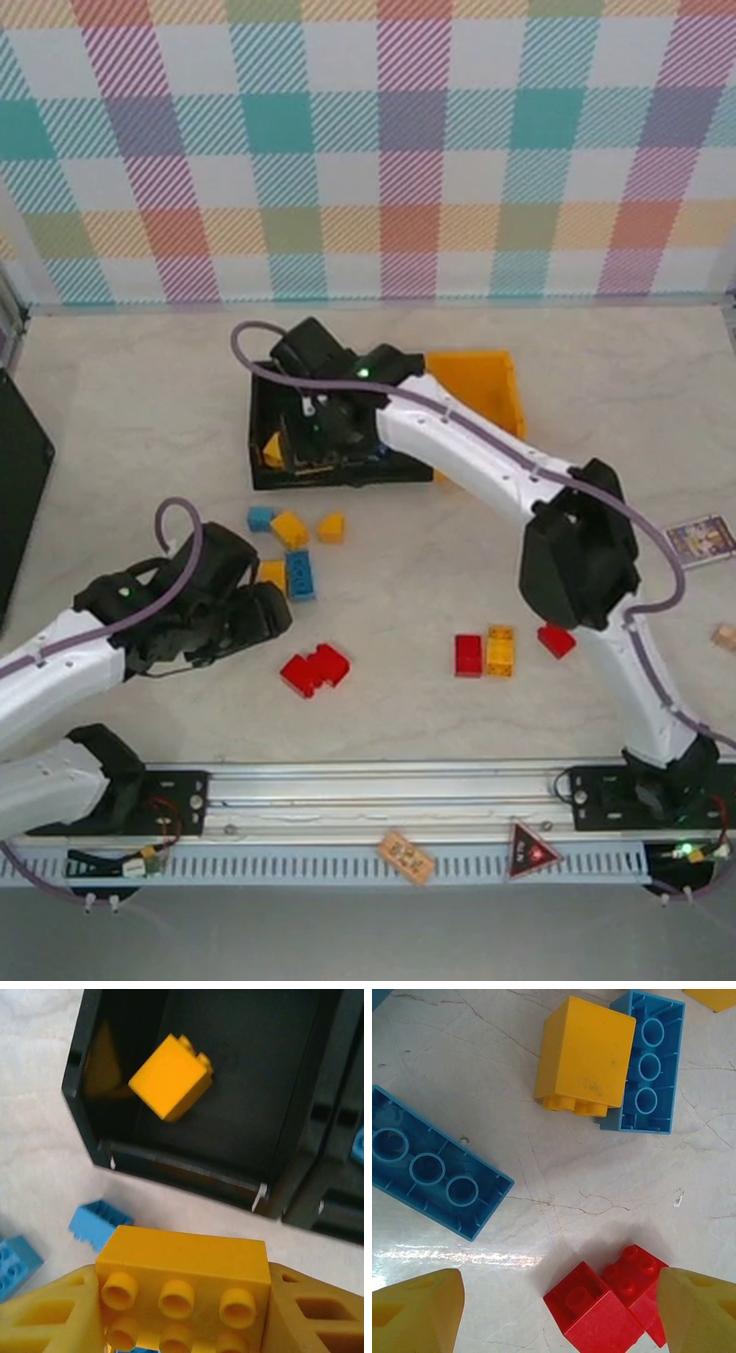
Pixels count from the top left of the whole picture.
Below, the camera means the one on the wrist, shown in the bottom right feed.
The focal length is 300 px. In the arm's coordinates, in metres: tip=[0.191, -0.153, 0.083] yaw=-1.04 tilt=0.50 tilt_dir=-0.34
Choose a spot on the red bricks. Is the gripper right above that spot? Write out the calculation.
Red bricks: pixel (611, 1308)
Where the gripper would land: (508, 1223)
Gap right in the image ≈ 0.043 m
Gap up in the image ≈ -0.040 m
Image right, in the arm's axes = (cos(yaw), sin(yaw)) = (cos(-1.04), sin(-1.04)) = (0.506, -0.862)
Image up, in the arm's axes = (-sin(yaw), cos(yaw)) = (0.862, 0.506)
Move = gap right × image right + gap up × image up = 0.043 × (0.506, -0.862) + (-0.040) × (0.862, 0.506) = (-0.013, -0.057) m
Goal = tip + move = (0.191, -0.153) + (-0.013, -0.057) = (0.178, -0.210) m
Distance to move = √((-0.013)² + (-0.057)²) = 0.058 m
Lined up (within 0.02 m)? 0.058 ≥ 0.02, so no
